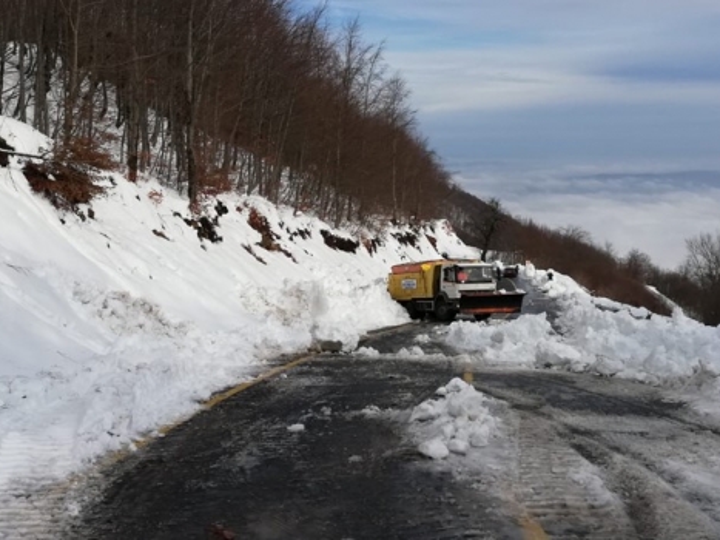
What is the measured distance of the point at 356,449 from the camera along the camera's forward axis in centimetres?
743

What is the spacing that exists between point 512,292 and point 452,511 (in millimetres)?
22886

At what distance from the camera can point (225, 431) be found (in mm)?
8300

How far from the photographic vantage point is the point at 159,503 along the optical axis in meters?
5.87

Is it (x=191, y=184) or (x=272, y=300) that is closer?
(x=272, y=300)

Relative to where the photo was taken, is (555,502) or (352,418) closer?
(555,502)

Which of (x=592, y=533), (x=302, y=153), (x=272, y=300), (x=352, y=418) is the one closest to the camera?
(x=592, y=533)

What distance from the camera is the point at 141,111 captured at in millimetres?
31904

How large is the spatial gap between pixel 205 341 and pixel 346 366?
2.62 metres

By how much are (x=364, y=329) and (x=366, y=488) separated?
58.7 ft

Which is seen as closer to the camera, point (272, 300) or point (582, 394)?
point (582, 394)

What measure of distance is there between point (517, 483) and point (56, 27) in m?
30.3

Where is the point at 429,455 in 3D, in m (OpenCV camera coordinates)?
(0.57, 1.54, 6.99)

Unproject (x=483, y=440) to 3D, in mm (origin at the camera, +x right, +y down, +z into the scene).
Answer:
(1087, 1502, 7409)

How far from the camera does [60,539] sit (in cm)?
514

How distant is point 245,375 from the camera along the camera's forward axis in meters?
12.4

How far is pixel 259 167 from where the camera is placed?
1607 inches

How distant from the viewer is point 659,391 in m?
11.2

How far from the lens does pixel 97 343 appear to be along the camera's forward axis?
12873mm

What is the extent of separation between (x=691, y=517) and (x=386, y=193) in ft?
193

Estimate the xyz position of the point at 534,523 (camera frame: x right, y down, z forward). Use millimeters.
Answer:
(1087, 1584, 5228)

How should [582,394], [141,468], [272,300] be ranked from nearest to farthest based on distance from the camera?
[141,468], [582,394], [272,300]

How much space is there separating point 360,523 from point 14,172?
14.4m
